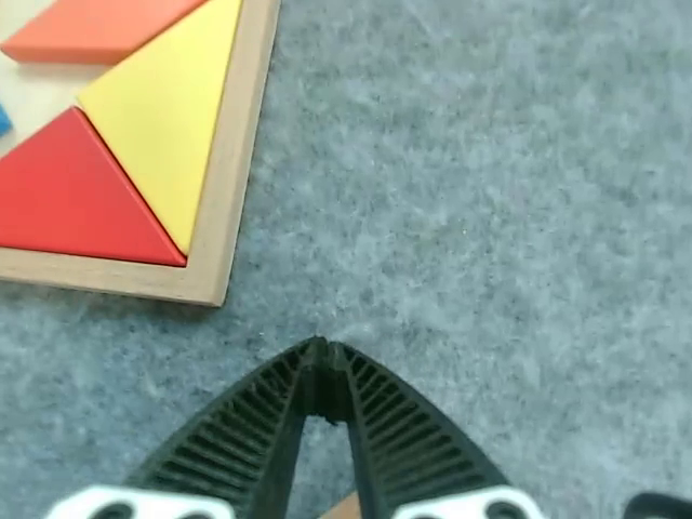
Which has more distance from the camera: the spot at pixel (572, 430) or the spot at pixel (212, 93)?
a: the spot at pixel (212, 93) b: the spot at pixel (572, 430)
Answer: a
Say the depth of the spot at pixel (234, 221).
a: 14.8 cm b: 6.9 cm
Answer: a
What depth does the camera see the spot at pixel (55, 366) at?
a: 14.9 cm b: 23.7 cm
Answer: a
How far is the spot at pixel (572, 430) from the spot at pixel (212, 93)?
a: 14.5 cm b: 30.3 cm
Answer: a
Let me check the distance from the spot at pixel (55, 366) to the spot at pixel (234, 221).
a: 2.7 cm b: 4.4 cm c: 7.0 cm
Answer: c
